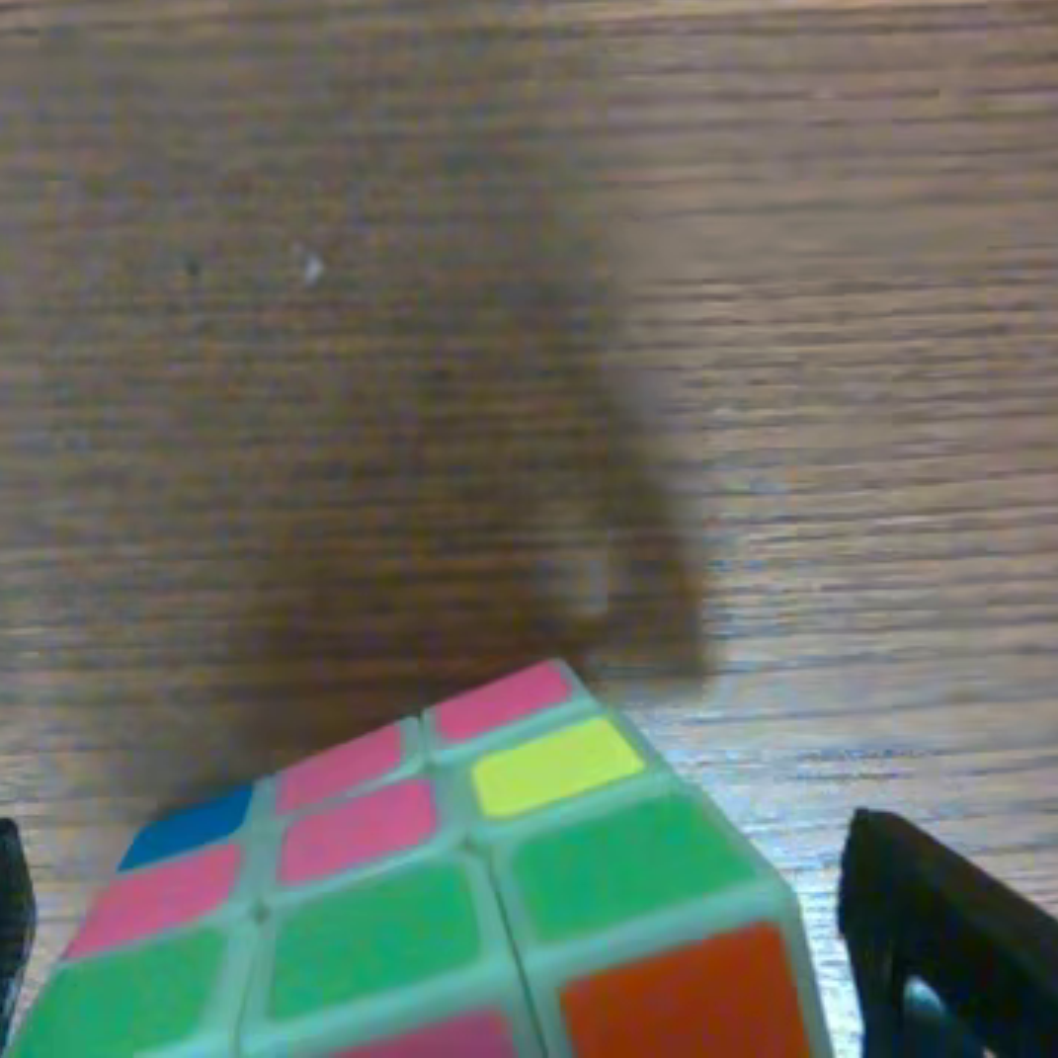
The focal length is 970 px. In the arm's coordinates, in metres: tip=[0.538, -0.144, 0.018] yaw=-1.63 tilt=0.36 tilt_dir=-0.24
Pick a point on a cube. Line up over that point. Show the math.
Cube: pixel (472, 893)
Where the gripper would land: (407, 874)
Error right in the picture ≈ 0.005 m
Error up in the picture ≈ 0.006 m
Picture right, in the arm's axes = (cos(yaw), sin(yaw)) = (cos(-1.63), sin(-1.63)) = (-0.059, -0.998)
Picture up, in the arm's axes = (-sin(yaw), cos(yaw)) = (0.998, -0.059)
Move = error right · picture right + error up · picture up = 0.005 · (-0.059, -0.998) + 0.006 · (0.998, -0.059) = (0.006, -0.005) m
Target = tip + move = (0.538, -0.144) + (0.006, -0.005) = (0.544, -0.149) m
Length of the move = √(0.006² + (-0.005)²) = 0.008 m
Lined up already (within 0.02 m)? 0.008 < 0.02, so yes
